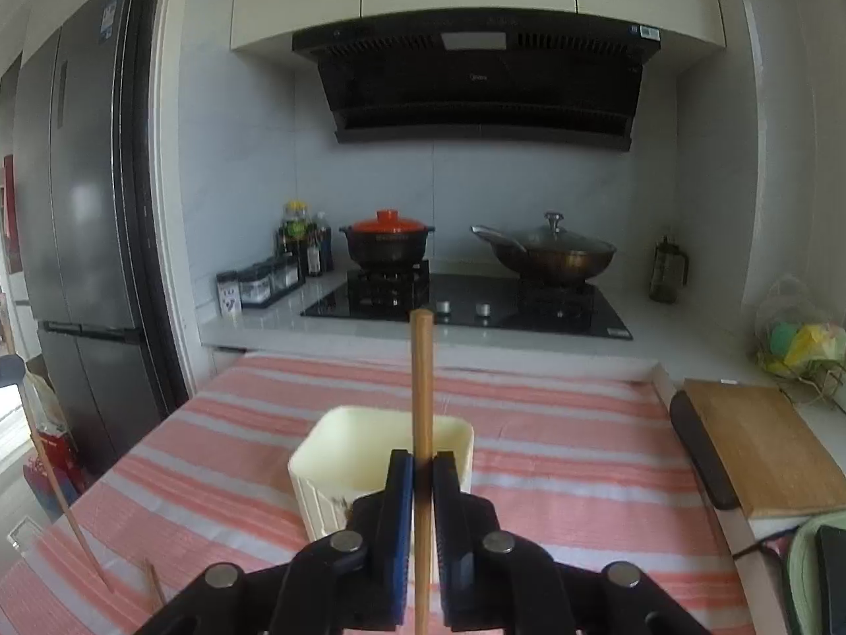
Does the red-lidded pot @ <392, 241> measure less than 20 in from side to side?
yes

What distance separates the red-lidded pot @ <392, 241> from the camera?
38.7 in

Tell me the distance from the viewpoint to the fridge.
36.2 in

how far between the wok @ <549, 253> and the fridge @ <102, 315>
48.2 in

